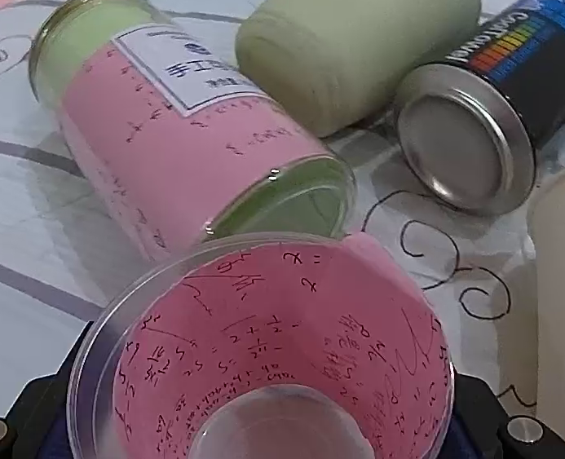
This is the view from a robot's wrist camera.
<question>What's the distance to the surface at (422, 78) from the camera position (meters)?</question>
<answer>0.170 m</answer>
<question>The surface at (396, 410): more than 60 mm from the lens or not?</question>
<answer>yes</answer>
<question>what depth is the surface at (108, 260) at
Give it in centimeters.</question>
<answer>17.9 cm</answer>
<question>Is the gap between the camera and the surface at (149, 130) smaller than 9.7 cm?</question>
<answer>no</answer>
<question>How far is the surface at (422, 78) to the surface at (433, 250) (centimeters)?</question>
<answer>6.3 cm</answer>
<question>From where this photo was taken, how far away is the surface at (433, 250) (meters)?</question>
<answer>0.183 m</answer>
